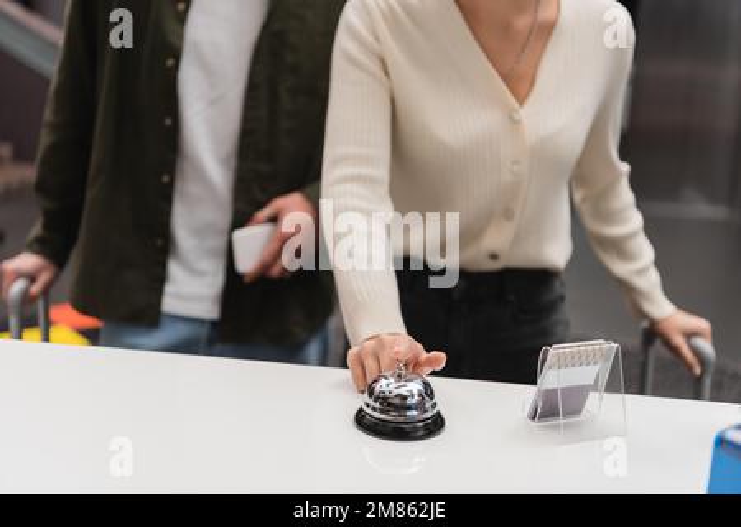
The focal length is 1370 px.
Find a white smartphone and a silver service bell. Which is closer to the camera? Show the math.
White smartphone: at (251, 246), depth ≈ 188.7 cm
Silver service bell: at (400, 407), depth ≈ 142.1 cm
Comparison: 142.1 < 188.7
Answer: silver service bell
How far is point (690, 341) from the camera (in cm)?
177.1
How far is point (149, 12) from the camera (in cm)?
194.8
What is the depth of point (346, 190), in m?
1.66
